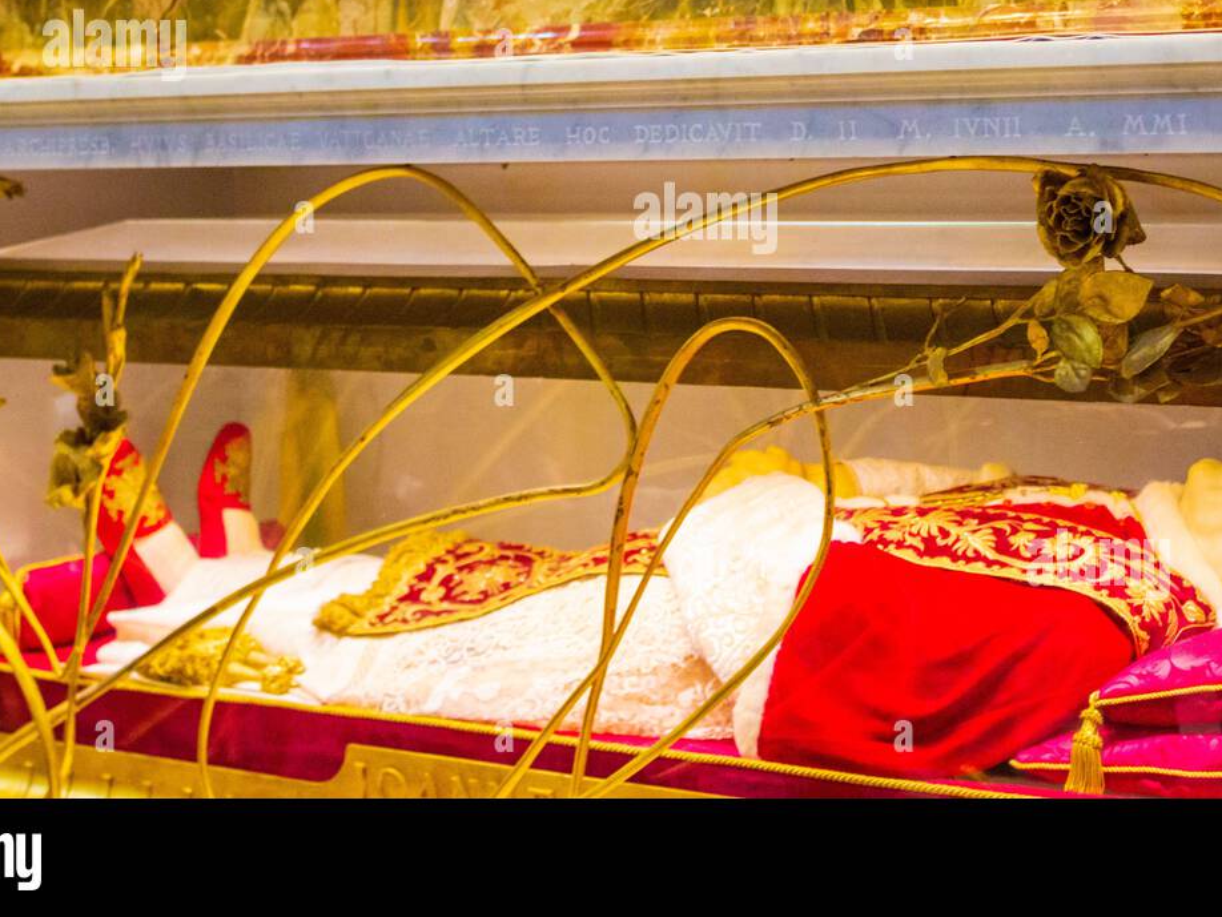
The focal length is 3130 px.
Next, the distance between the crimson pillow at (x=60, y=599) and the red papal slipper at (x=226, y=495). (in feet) 0.9
